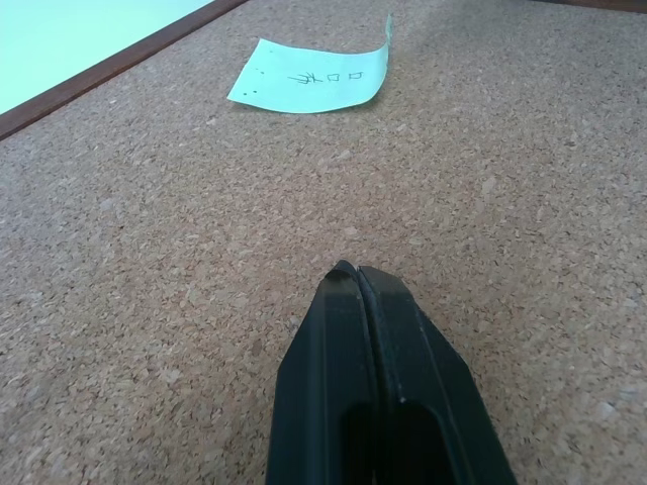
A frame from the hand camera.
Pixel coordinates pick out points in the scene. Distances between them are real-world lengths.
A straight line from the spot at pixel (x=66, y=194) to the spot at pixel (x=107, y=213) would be 0.9in long.
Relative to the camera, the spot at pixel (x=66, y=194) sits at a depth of 5.7in.
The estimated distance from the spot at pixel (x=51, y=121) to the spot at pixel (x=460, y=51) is 7.4in.
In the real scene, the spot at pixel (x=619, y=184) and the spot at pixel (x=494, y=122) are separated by 1.8in, point to point.
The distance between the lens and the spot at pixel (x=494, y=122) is 5.6in.
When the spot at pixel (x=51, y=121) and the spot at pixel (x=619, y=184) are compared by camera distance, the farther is the spot at pixel (x=51, y=121).
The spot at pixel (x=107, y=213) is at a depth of 5.3in.
